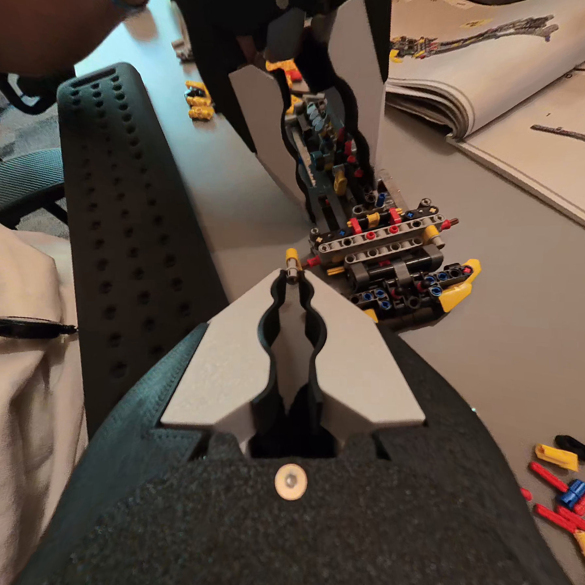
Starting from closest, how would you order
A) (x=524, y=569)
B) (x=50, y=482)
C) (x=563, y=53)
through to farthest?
(x=524, y=569) → (x=50, y=482) → (x=563, y=53)

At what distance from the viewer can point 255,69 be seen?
0.473 ft

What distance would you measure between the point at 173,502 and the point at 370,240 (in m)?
0.160

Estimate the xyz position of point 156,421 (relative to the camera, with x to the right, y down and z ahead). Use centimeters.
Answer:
(-3.3, 3.2, 6.4)

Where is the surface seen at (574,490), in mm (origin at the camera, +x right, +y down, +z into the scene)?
(138, 98, 125)

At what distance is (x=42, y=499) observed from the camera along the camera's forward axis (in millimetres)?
153

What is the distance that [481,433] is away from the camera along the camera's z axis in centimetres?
6.0

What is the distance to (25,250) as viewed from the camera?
213 mm

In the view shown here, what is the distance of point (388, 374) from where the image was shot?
0.245 ft

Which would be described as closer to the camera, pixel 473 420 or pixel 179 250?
pixel 473 420

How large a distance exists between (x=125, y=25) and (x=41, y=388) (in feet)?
1.786

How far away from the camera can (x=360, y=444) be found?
0.057 meters

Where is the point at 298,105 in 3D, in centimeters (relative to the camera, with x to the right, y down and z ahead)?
(0.6, -18.2, 26.3)

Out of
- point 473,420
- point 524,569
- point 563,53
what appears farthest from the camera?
point 563,53

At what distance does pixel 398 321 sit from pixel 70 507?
0.158 m

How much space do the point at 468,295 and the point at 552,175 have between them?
0.131m

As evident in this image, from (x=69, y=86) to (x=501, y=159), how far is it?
0.463 m

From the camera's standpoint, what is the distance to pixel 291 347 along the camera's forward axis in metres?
0.178

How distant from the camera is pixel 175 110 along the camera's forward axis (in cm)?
31.4

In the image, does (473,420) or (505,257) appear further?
(505,257)

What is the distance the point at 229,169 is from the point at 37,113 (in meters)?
1.287

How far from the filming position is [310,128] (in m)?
0.245

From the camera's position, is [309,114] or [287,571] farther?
[309,114]
